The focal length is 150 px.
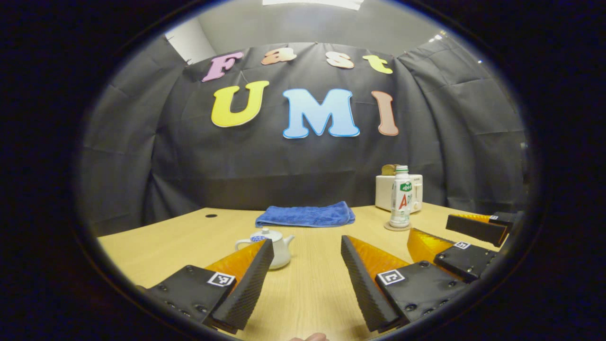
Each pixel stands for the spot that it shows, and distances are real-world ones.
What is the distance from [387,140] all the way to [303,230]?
2.142 ft

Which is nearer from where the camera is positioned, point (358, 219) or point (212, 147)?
point (358, 219)

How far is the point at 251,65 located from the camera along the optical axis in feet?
2.399

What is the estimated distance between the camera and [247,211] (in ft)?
2.254

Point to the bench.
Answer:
(312, 293)

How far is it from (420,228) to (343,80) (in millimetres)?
910

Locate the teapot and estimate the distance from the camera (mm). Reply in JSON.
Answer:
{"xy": [280, 252], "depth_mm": 245}

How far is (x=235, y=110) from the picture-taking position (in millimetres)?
706

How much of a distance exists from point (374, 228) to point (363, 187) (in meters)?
0.314

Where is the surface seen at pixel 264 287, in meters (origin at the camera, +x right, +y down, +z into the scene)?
(-0.063, 0.208, 0.177)

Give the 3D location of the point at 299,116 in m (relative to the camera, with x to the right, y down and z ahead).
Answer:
(-0.016, -0.334, 0.698)

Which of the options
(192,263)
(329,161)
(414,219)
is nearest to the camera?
(192,263)

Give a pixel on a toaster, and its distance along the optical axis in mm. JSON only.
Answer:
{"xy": [383, 192], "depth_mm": 595}

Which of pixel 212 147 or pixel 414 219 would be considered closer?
pixel 414 219

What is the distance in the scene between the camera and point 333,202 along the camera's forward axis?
2.283 feet

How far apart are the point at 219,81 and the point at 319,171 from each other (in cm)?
97.0

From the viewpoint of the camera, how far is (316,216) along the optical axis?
20.18 inches

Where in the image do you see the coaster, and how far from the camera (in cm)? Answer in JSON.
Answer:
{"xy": [396, 227], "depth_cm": 36.5}

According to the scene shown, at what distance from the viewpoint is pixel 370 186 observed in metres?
0.692

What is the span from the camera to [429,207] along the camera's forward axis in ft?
1.608

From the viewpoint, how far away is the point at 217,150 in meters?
0.698
